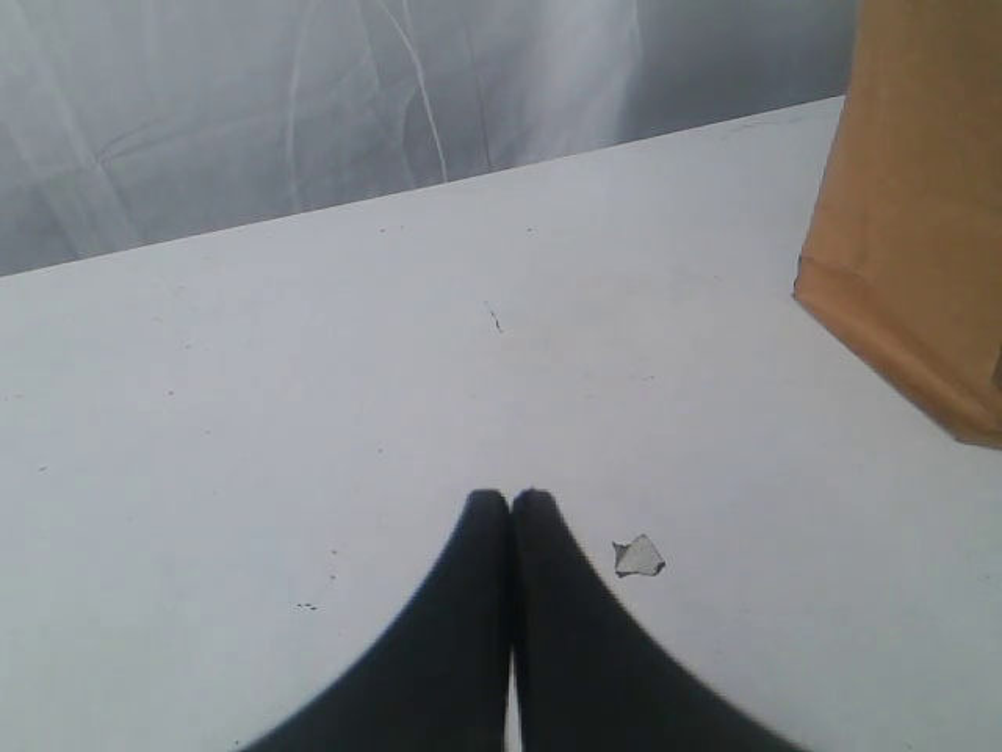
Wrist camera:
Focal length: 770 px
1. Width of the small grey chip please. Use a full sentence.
The width across the small grey chip works out to 19 millimetres.
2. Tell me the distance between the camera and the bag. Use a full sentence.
Judging by eye, the bag is 337 millimetres from the camera.
